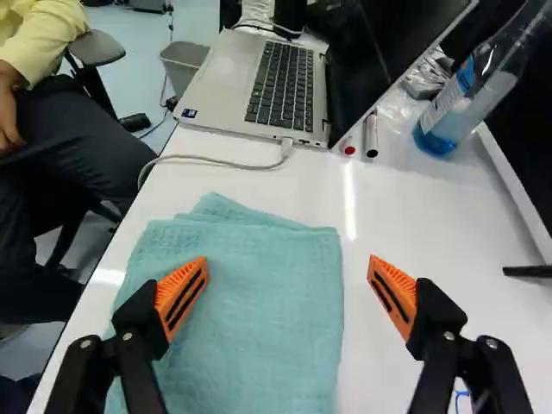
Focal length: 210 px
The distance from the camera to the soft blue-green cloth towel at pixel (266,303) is 17.4 centimetres.
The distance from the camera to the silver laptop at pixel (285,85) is 36.7 centimetres.
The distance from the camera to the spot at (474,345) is 10.1 centimetres.
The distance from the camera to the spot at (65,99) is 45.8 centimetres.
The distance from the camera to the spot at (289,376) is 15.1 centimetres.
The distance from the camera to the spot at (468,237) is 26.8 centimetres.
